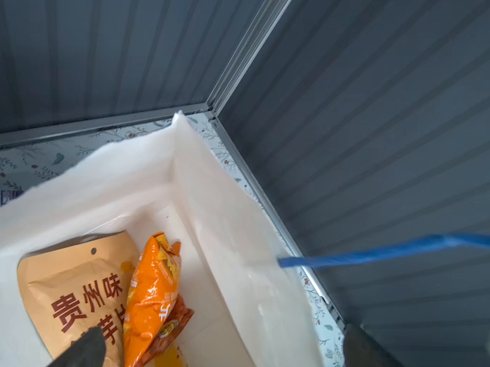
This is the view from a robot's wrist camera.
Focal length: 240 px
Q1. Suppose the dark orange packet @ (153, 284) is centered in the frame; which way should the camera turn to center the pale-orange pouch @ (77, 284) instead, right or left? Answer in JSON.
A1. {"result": "left"}

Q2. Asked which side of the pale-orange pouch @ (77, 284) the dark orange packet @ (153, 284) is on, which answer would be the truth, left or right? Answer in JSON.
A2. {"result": "right"}

